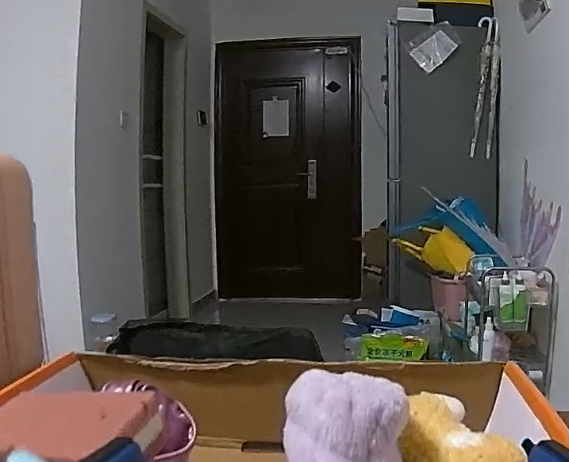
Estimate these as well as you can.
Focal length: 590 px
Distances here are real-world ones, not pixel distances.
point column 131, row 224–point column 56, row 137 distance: 85 cm
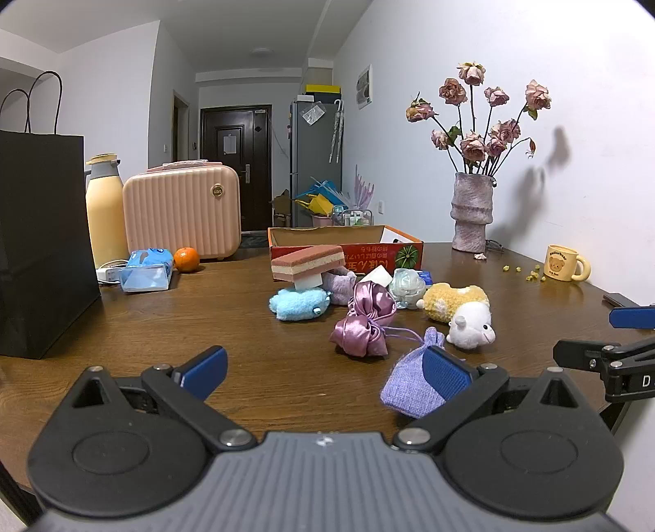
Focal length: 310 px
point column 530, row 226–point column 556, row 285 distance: 33 cm
